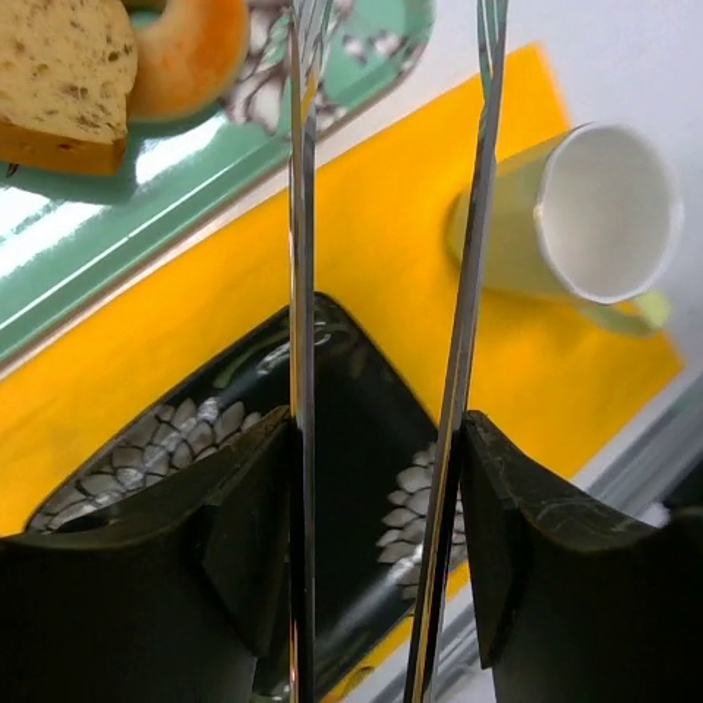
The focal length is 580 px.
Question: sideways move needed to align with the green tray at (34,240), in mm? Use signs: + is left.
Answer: 169

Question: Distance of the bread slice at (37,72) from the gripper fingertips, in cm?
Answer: 17.7

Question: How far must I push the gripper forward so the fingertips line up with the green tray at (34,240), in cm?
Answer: 13.1

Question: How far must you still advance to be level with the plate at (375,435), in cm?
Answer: 9.6

